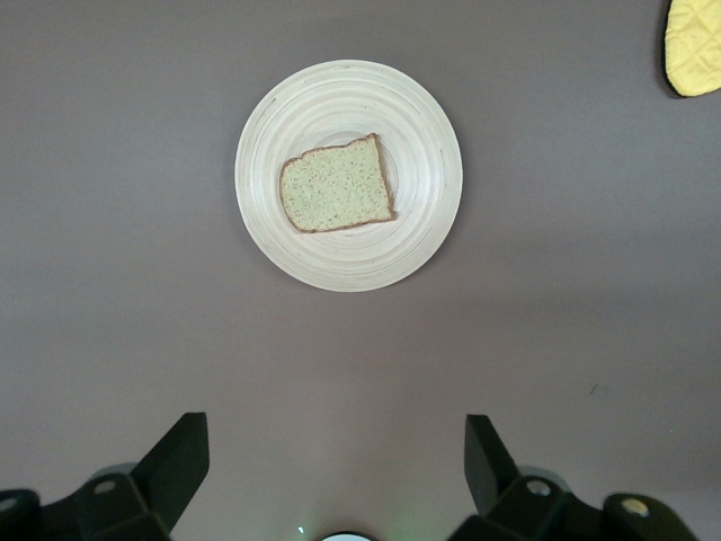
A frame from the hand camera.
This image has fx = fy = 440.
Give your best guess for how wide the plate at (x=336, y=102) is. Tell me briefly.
Something like 30.0 cm.
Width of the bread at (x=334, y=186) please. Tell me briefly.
Probably around 14.5 cm.
